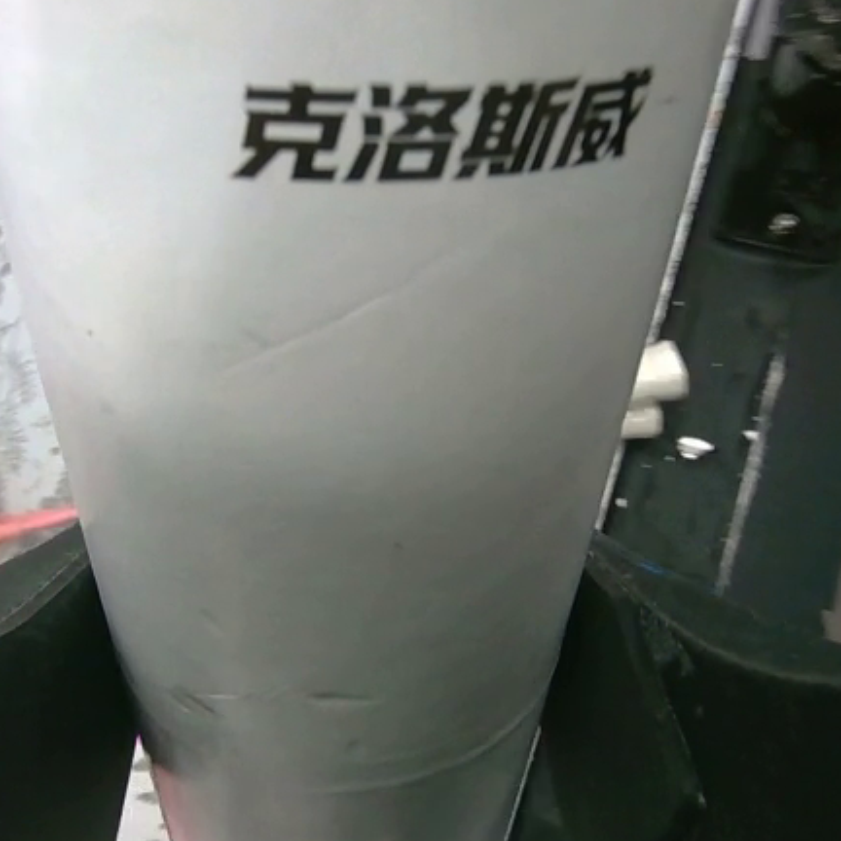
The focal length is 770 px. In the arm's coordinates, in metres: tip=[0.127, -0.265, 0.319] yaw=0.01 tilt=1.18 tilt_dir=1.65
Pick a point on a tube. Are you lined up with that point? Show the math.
Tube: at (339, 197)
Where the gripper would land if it went straight down: (341, 502)
Error right in the picture ≈ 0.019 m
Error up in the picture ≈ 0.003 m
Picture right, in the arm's axes = (cos(yaw), sin(yaw)) = (cos(0.01), sin(0.01)) = (1.000, 0.010)
Picture up, in the arm's axes = (-sin(yaw), cos(yaw)) = (-0.010, 1.000)
Move = error right × picture right + error up × picture up = 0.019 × (1.000, 0.010) + 0.003 × (-0.010, 1.000) = (0.019, 0.003) m
Goal = tip + move = (0.127, -0.265) + (0.019, 0.003) = (0.146, -0.262) m
Length of the move = √(0.019² + 0.003²) = 0.019 m
Lined up (within 0.02 m)? 0.019 < 0.02, so yes
